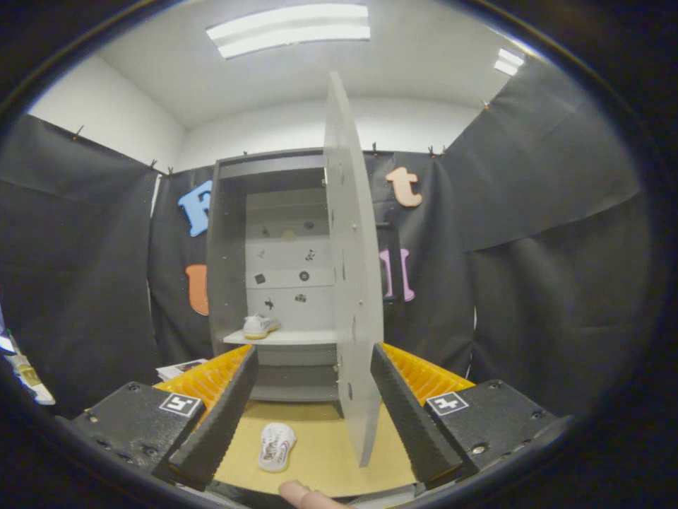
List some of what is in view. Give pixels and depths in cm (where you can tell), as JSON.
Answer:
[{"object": "grey shoe cabinet", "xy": [229, 283], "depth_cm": 68.5}, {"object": "tan desk", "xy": [324, 442]}]

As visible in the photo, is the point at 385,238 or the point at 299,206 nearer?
the point at 299,206

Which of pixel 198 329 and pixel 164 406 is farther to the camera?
pixel 198 329

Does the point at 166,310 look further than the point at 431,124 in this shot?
No

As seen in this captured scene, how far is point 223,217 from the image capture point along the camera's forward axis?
2.187 ft

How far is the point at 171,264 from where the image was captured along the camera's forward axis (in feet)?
3.275

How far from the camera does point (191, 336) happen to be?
91.7 cm

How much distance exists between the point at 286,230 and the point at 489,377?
1.294 metres

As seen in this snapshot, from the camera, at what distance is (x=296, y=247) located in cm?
87.7

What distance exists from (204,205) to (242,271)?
62.4 centimetres

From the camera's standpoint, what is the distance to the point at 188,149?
1.632m

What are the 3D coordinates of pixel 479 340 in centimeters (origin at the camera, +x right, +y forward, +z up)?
(76.3, 98.0, -49.9)

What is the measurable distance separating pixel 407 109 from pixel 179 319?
2.541 meters

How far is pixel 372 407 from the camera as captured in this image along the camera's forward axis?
166mm

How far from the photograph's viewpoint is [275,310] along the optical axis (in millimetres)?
827

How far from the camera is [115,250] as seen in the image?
2.480 ft

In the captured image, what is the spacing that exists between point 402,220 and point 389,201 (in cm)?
14.3

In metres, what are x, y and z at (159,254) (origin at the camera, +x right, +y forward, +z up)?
(-0.974, 0.989, 0.009)
